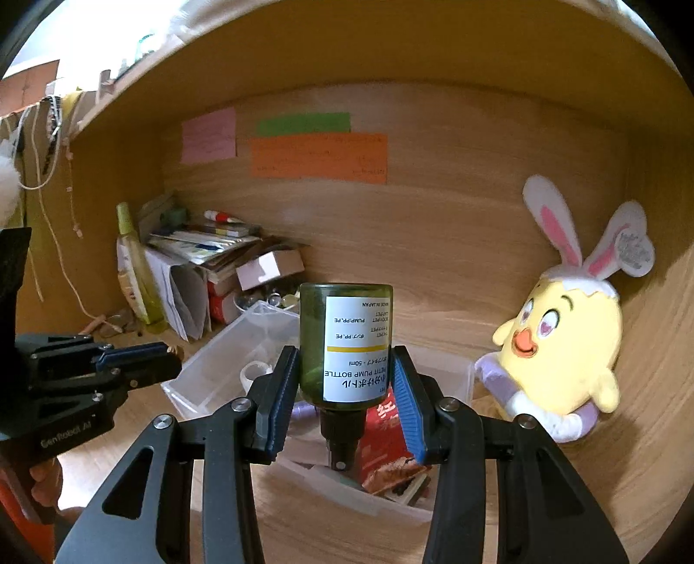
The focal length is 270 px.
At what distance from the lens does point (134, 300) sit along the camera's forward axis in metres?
0.35

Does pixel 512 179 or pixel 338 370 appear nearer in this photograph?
pixel 338 370

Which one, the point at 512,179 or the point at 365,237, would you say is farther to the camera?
the point at 365,237

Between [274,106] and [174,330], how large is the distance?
1.256 ft

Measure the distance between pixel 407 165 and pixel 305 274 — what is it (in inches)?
8.82

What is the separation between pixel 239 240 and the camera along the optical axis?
348 mm

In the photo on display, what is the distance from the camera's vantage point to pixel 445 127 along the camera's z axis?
250mm

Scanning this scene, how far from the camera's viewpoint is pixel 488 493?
6.79 inches

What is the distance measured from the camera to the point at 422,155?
277mm

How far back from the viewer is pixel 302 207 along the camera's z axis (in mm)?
369

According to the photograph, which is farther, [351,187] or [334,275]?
[334,275]

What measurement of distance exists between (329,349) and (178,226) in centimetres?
44.5

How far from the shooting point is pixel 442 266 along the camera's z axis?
0.33 metres

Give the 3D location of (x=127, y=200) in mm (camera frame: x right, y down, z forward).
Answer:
(-424, -172, 382)

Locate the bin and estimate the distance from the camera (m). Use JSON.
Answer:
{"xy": [204, 356], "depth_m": 0.241}

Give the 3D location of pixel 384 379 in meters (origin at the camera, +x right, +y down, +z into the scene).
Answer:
(0.018, 0.038, 0.107)

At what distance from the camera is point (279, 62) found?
0.18m

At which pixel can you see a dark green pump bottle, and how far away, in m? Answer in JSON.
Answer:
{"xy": [345, 339], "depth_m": 0.101}

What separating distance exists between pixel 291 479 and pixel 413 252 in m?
0.30
